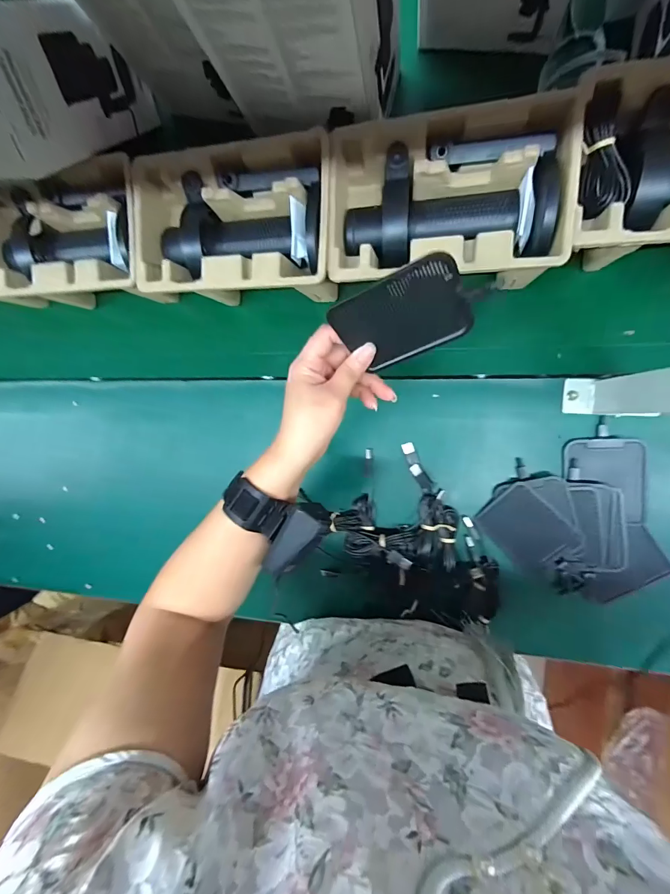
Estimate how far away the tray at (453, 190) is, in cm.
36.8
